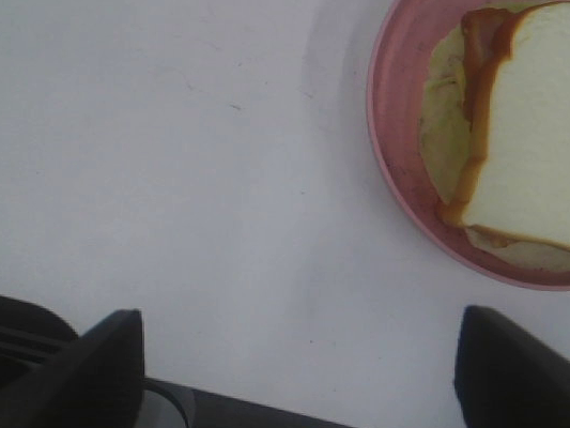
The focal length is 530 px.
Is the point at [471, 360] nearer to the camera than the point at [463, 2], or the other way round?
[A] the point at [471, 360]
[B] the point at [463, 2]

[A]

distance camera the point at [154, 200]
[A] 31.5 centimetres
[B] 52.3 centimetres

[A]

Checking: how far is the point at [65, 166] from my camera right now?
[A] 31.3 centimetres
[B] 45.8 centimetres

[A]

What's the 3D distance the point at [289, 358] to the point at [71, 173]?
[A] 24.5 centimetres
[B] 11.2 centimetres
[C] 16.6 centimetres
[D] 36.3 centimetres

[C]

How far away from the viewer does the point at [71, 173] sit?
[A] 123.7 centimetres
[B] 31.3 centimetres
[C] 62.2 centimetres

[B]

